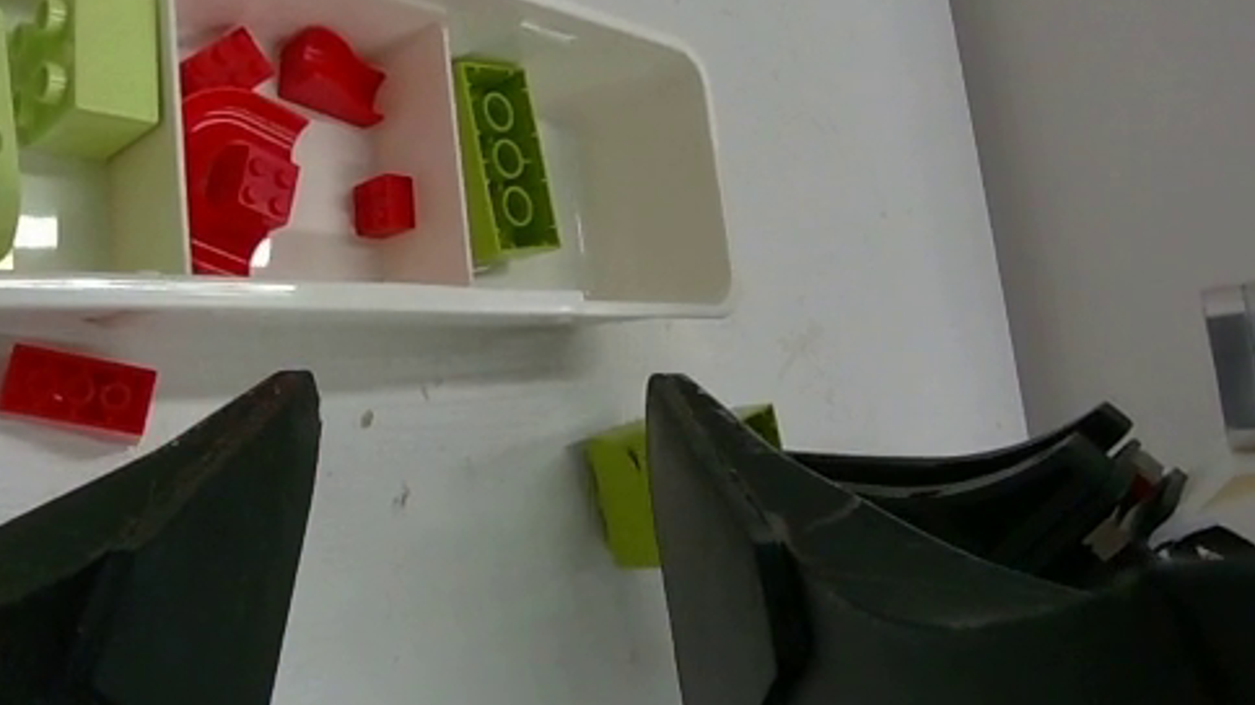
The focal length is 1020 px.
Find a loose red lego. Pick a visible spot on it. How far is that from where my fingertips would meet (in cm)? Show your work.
Where the fingertips would meet: pixel (494, 394), depth ≈ 14.9 cm
Loose red lego: pixel (73, 392), depth ≈ 23.0 cm
Ahead = object depth - fingertip depth = 23.0 - 14.9 = 8.1 cm
Right of the fingertips ≈ -9.9 cm
Down from the fingertips ≈ 0.9 cm
Total distance = sqrt(ahead^2 + right^2 + down^2) = sqrt(8.1^2 + (-9.9)^2 + 0.9^2) = 12.8 cm
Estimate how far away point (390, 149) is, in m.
0.309
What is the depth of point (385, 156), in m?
0.310
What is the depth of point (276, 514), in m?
0.126
